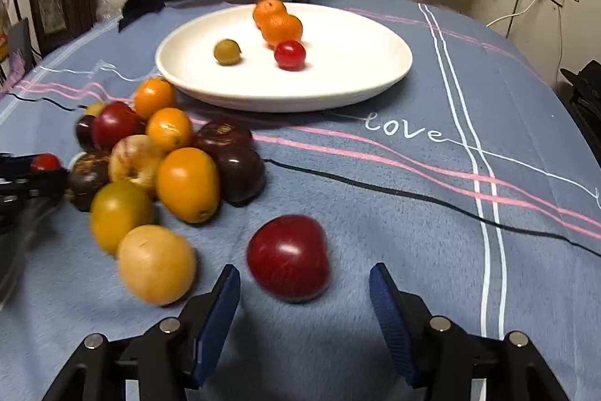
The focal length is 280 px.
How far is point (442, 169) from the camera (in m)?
0.176
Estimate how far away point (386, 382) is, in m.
0.104
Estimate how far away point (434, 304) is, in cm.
12.5
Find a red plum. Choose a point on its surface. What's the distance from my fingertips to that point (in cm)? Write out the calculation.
Where the fingertips would meet: pixel (309, 276), depth ≈ 12.9 cm
Red plum: pixel (288, 257), depth ≈ 11.1 cm
Forward = object depth − fingertip depth = 11.1 − 12.9 = -1.8 cm
Right of the fingertips ≈ -0.8 cm
Down from the fingertips ≈ -1.3 cm
Total distance = √(forward² + right² + down²) = √((-1.8)² + (-0.8)² + (-1.3)²) = 2.4 cm
